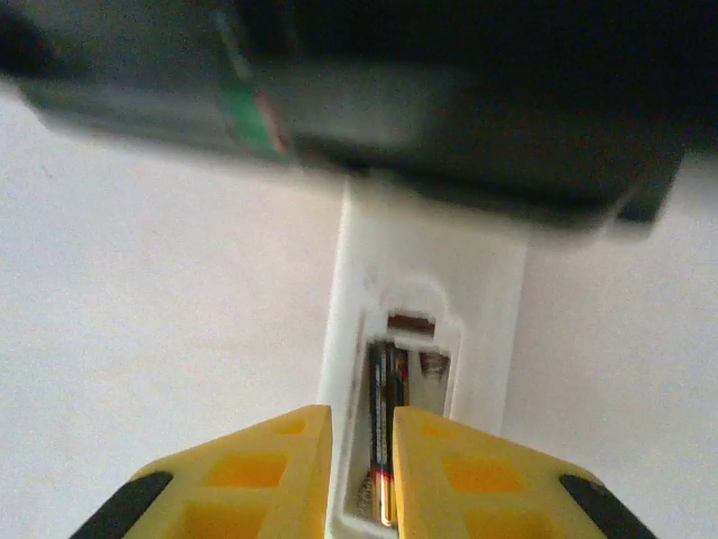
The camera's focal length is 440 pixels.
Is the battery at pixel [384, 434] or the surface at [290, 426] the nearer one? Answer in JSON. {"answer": "surface at [290, 426]"}
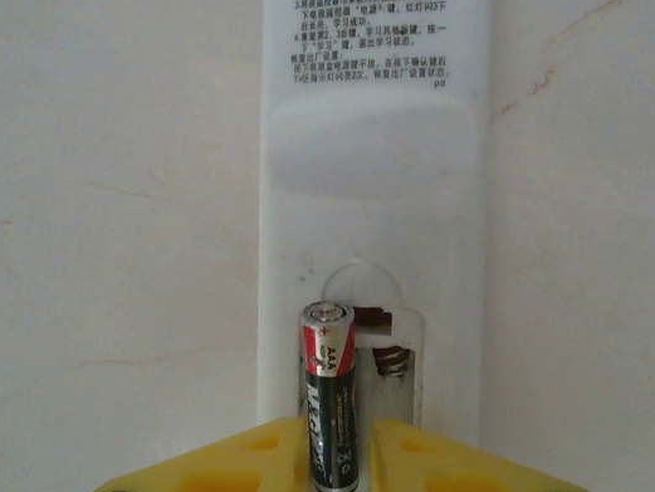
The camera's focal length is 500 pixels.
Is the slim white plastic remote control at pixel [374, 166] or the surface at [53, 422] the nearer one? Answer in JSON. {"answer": "slim white plastic remote control at pixel [374, 166]"}
